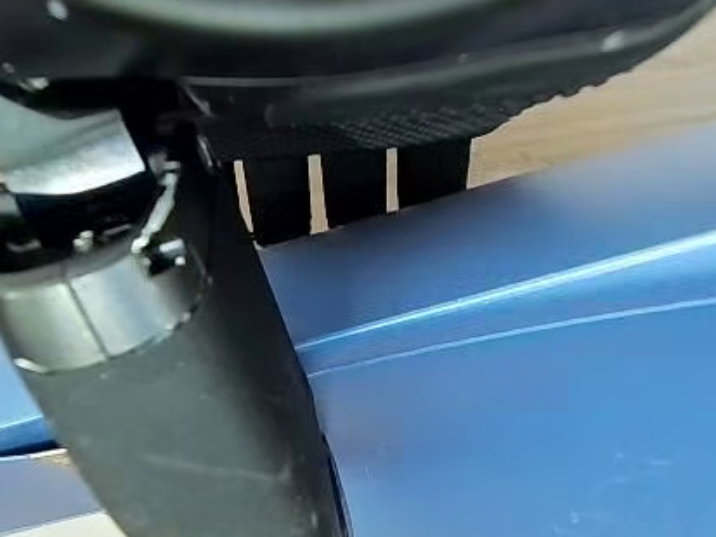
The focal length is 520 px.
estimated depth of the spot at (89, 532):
0.112 meters
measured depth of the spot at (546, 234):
0.085 meters
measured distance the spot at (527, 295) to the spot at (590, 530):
0.077 meters
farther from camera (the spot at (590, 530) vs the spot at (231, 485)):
the spot at (590, 530)
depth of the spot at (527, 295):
0.080 meters
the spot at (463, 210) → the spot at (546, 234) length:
0.015 meters
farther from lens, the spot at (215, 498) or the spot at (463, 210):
the spot at (463, 210)
